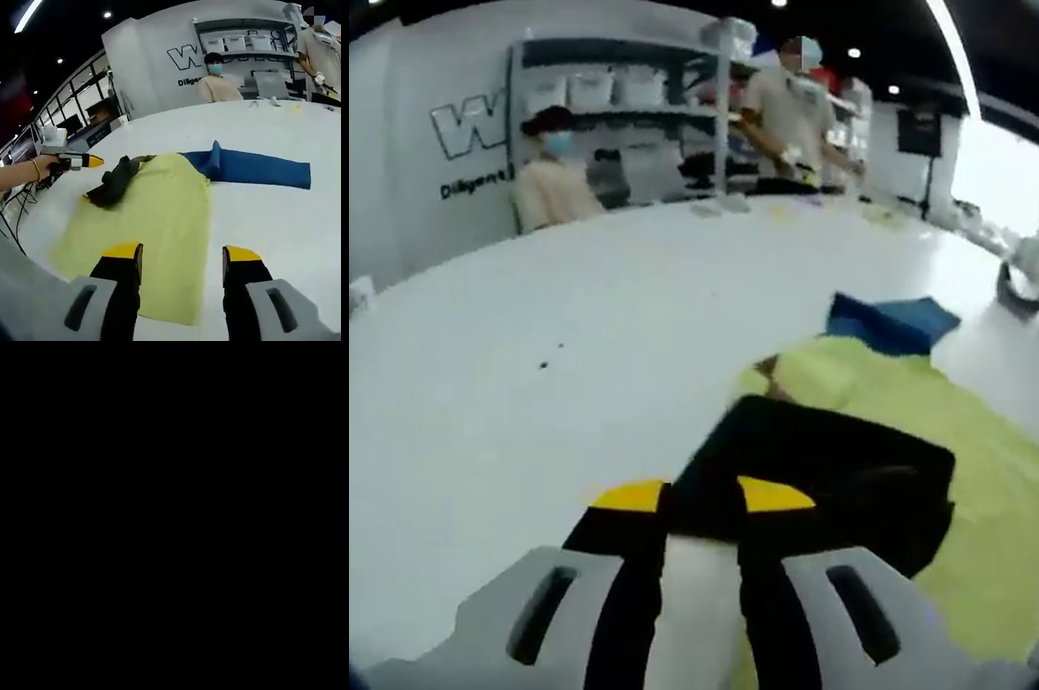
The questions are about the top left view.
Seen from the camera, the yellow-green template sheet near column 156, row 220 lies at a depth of 258mm.
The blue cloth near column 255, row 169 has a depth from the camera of 280mm.
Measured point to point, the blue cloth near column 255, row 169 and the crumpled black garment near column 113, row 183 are 324mm apart.
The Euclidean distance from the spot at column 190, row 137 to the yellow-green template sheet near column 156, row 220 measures 352mm.
